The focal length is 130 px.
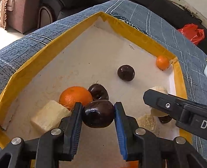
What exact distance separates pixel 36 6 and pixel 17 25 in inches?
11.80

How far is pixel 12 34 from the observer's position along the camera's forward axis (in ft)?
3.774

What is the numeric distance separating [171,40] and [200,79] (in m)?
0.220

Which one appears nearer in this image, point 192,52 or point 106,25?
point 106,25

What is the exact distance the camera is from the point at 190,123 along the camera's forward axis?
0.261ft

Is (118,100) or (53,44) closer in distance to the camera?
(53,44)

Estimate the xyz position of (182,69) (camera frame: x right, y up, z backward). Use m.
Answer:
(0.246, 0.039, -0.365)

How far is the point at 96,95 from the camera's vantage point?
0.161 metres

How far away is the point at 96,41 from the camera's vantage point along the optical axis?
0.264 meters

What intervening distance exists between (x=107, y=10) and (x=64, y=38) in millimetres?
280

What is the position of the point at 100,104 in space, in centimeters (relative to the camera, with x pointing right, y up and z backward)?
(-0.3, -1.8, -11.4)

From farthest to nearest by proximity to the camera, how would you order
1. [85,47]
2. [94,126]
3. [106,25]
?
1. [106,25]
2. [85,47]
3. [94,126]

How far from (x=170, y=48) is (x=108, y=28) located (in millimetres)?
253

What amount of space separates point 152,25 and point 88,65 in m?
0.448

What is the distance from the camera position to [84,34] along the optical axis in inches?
10.12

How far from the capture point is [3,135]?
9.2cm

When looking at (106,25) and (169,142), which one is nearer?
(169,142)

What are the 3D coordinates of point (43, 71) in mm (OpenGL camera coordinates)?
(-81, 16, -167)

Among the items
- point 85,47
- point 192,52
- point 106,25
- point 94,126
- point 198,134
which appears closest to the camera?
point 198,134

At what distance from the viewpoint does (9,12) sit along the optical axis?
102.6 cm

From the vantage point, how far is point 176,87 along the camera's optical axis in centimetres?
25.3

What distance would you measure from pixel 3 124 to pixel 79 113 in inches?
3.24

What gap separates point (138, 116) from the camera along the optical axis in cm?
19.4
